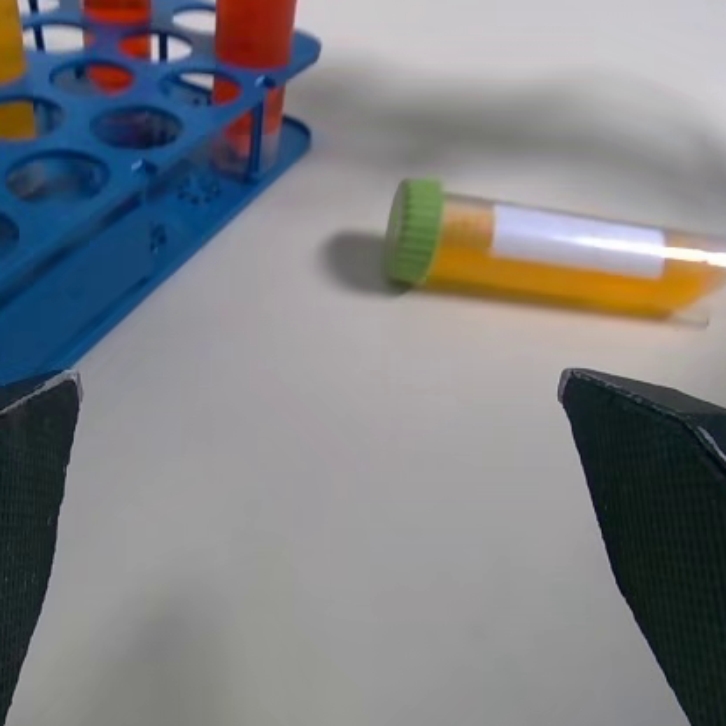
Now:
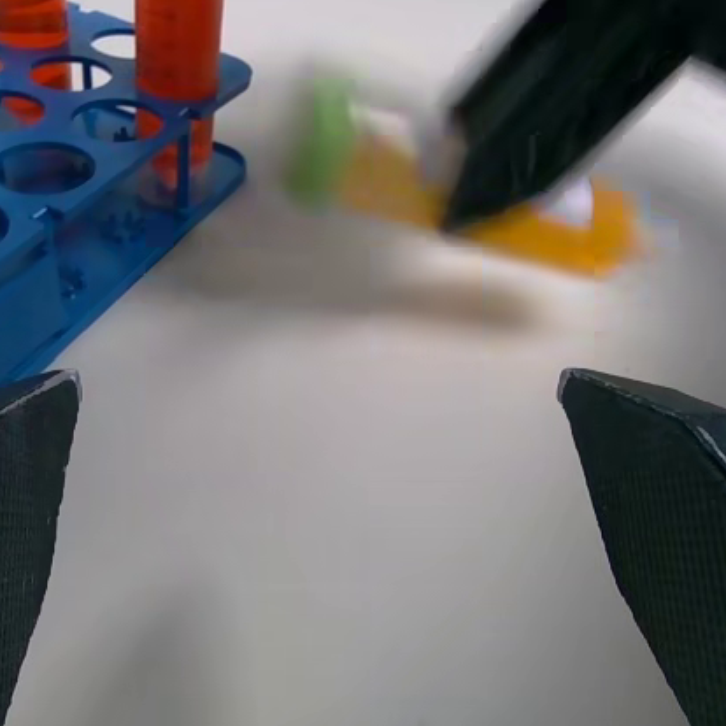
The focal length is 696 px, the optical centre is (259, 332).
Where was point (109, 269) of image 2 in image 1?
[185, 228]
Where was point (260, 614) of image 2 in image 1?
[331, 523]
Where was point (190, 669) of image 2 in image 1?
[270, 563]
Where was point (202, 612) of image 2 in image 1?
[280, 519]
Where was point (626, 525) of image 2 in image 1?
on the gripper
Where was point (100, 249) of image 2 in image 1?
[180, 207]
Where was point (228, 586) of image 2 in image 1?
[302, 498]
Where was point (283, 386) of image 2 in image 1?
[349, 333]
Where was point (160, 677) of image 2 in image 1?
[244, 569]
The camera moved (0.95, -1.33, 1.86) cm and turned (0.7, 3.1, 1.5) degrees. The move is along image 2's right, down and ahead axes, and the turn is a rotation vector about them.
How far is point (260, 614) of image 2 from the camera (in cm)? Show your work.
Same point in image 1: (331, 523)
Lens distortion: small
With the camera's turn undone = (331, 523) rotated by (-0.7, -3.1, -1.5) degrees = (298, 530)
Shift in y = 530 − 614 = -84 px
Pixels from centre = 530 − 332 = 198 px
Depth = (focal length × move down − pixels from centre × move ahead) ÷ shift = (696 × (-1.33) − 198 × 1.86) ÷ (-84) = (-925.68 − 368.28) ÷ (-84) = -1293.96 ÷ (-84) = 15.4 cm
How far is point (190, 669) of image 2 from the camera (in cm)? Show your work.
Same point in image 1: (270, 563)
Lens distortion: small
With the camera's turn undone = (270, 563) rotated by (-0.7, -3.1, -1.5) degrees = (238, 573)
Shift in y = 573 − 669 = -96 px
Pixels from centre = 573 − 332 = 241 px
Depth = (focal length × move down − pixels from centre × move ahead) ÷ shift = (696 × (-1.33) − 241 × 1.86) ÷ (-96) = (-925.68 − 448.26) ÷ (-96) = -1373.94 ÷ (-96) = 14.3 cm
